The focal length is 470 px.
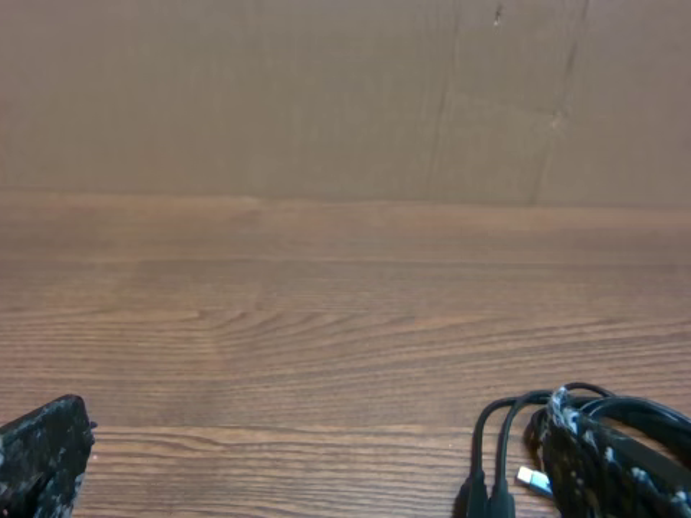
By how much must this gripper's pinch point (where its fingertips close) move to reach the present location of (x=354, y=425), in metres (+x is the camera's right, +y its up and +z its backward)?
(0.011, -0.074, -0.208)

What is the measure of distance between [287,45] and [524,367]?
421 millimetres

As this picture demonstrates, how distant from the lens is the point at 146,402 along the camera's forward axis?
306mm

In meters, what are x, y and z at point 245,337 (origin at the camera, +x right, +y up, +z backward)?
(-0.080, -0.062, -0.370)

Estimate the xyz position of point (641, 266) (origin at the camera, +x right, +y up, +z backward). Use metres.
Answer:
(0.314, -0.008, -0.508)

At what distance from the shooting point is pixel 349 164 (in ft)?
1.998

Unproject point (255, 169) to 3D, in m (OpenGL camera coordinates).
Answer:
(-0.117, 0.117, -0.603)

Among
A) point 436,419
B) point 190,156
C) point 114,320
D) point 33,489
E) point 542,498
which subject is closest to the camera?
point 33,489

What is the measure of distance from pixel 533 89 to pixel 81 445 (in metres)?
0.612

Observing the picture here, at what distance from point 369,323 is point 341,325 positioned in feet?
0.078

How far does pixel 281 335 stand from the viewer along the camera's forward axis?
1.229 ft

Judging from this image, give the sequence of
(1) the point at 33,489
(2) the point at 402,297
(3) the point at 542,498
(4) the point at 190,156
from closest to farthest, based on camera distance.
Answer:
(1) the point at 33,489 → (3) the point at 542,498 → (2) the point at 402,297 → (4) the point at 190,156

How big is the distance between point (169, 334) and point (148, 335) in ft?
0.051

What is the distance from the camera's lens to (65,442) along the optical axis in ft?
0.274

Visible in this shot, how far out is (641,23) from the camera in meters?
0.547

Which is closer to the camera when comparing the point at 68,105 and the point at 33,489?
the point at 33,489

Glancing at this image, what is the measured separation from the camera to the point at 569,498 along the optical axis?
0.291 feet

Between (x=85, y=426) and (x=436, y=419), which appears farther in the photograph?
(x=436, y=419)

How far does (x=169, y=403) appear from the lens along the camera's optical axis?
0.307 metres

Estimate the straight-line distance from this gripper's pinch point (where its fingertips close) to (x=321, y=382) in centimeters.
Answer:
24.5

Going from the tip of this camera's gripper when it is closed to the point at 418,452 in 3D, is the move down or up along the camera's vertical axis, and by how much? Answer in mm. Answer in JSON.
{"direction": "down", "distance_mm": 85}

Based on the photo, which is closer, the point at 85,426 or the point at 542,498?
the point at 85,426

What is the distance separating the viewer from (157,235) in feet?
1.661

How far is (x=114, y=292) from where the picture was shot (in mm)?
411

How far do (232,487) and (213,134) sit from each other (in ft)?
1.436

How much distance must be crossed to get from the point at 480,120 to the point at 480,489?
454 mm

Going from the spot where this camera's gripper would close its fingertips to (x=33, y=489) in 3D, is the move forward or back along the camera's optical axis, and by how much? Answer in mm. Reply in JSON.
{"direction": "back", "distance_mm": 18}
